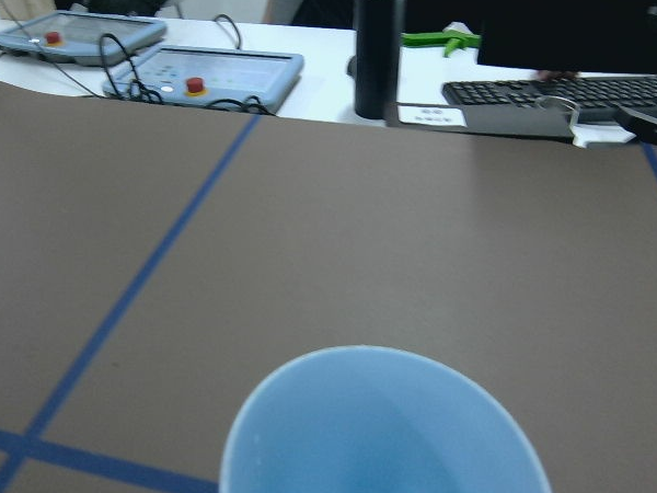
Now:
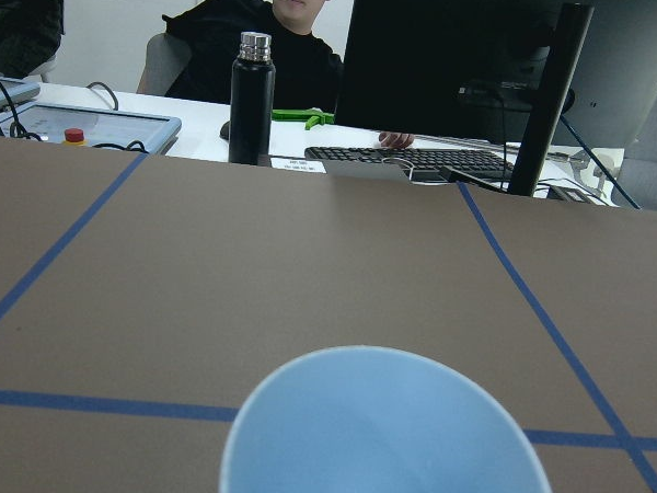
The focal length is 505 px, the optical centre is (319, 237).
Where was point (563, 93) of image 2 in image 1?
out of view
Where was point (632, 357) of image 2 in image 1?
out of view
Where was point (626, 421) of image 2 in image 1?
out of view
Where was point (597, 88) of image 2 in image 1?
out of view
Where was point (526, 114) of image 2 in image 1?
out of view
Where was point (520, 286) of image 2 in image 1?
out of view
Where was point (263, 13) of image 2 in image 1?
out of view
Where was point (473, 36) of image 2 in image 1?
out of view
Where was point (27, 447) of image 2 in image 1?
out of view
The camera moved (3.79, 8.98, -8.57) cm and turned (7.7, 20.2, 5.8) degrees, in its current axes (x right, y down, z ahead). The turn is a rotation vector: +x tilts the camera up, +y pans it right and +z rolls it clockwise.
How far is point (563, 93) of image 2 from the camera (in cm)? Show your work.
In image 1: out of view, so can't triangulate
Depth ≈ 64.9 cm
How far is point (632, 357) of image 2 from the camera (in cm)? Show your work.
In image 1: out of view, so can't triangulate
Depth ≈ 37.6 cm
